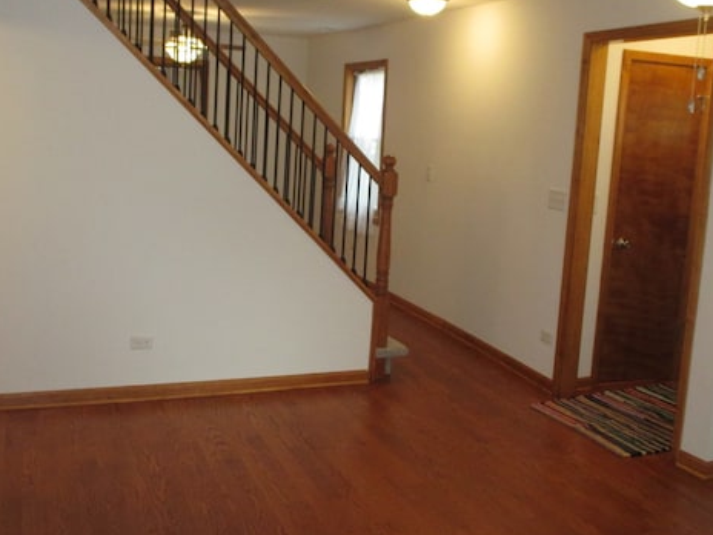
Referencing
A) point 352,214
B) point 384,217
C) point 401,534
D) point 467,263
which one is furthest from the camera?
point 352,214

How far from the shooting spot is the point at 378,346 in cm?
487

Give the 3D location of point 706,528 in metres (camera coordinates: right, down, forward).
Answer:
(1.48, 1.10, 3.36)

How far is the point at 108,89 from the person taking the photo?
160 inches

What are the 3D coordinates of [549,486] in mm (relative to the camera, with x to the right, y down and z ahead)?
(890, 1010, 3642)

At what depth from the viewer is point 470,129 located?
18.6ft

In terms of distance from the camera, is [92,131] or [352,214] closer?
[92,131]

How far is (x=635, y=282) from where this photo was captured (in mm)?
5047

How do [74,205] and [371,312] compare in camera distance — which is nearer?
[74,205]

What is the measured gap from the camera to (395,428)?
421 cm

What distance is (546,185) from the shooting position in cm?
489

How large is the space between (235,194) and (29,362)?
1.45 metres

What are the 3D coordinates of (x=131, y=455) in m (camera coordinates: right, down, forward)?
(-1.07, 0.89, 3.65)

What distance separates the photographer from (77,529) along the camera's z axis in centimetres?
299

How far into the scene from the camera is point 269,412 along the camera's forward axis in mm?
4310

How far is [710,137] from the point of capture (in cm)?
368

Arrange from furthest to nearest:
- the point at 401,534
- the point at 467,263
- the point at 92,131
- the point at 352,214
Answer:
the point at 352,214, the point at 467,263, the point at 92,131, the point at 401,534

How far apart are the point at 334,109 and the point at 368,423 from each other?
14.2ft

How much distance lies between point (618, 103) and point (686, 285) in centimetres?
130

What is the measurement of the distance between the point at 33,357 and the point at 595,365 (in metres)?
3.39

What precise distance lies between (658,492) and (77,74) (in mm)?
3556

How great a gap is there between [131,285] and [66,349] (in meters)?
0.49

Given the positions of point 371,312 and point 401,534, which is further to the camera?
point 371,312
